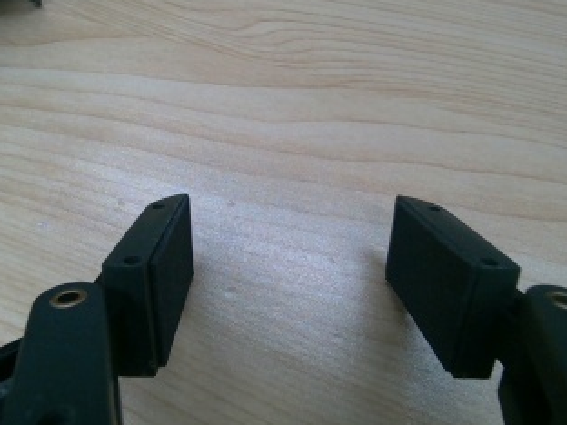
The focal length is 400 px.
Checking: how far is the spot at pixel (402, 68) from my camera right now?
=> It's about 15.3cm away.
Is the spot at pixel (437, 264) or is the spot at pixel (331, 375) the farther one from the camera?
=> The spot at pixel (331, 375) is the farther one.
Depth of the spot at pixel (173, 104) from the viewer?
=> I'd say 13.7cm.
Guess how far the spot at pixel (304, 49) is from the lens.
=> Estimated at 15.5cm.
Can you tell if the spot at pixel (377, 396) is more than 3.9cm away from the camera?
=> yes
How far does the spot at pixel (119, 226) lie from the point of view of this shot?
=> Around 11.3cm.
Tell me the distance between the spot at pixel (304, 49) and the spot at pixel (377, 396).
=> I'd say 12.4cm.
